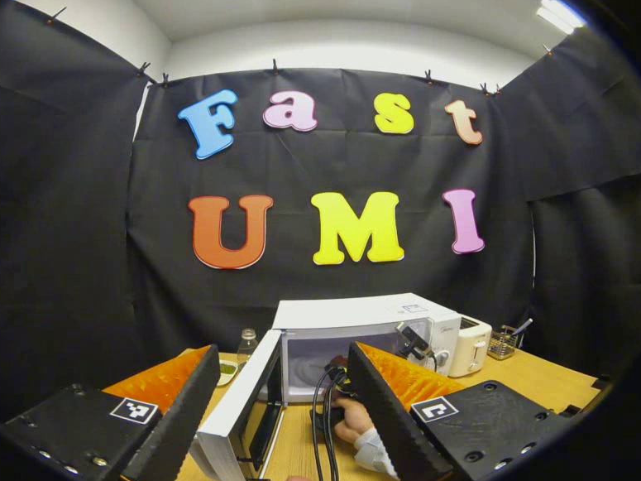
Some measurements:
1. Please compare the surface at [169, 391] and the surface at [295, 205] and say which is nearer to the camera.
The surface at [169, 391]
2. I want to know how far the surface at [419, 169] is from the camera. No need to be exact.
Approximately 95 centimeters
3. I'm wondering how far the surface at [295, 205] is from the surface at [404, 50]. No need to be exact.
Approximately 122 centimeters
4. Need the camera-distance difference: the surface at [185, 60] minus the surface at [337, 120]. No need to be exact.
Approximately 18 centimeters
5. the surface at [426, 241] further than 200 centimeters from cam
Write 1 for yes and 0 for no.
0
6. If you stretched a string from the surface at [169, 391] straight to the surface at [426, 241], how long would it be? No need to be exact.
Approximately 95 centimeters
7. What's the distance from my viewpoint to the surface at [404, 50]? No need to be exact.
Approximately 106 centimeters
